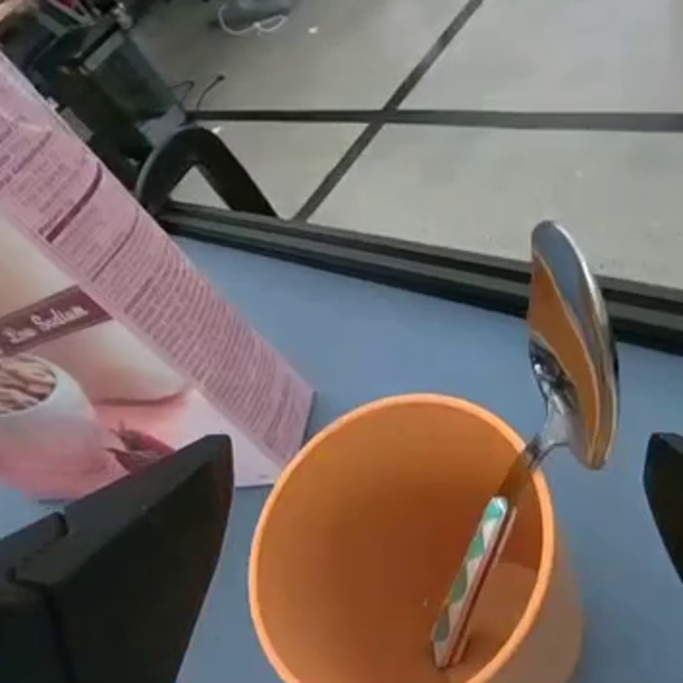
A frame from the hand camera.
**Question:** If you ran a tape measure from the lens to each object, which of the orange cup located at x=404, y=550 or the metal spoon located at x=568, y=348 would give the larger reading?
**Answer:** The orange cup.

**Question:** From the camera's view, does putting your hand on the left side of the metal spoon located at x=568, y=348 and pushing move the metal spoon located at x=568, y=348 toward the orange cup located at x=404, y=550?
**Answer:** No.

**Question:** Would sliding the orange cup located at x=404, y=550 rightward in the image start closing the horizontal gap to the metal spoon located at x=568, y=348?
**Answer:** Yes.

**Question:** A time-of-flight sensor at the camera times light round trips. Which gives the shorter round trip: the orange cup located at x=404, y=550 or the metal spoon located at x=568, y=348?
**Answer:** The metal spoon.

